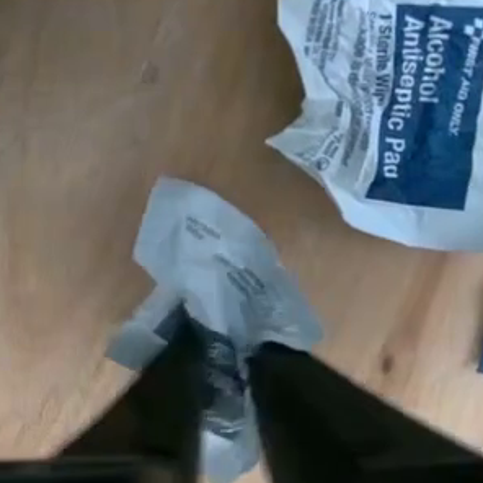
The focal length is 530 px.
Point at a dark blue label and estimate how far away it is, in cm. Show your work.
Location: (446, 35)
Opposite edges: (418, 204), (450, 6)
Apparent size = √((450 - 418)² + (204 - 6)²) = 201 px
Physical size ≈ 3.4 cm
Distance from the camera = focal length · physical size / apparent size = 530 · 3.4 / 201 = 9.0 cm
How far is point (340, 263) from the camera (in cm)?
10.2
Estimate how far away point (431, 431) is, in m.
0.064
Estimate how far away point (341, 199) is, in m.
0.097
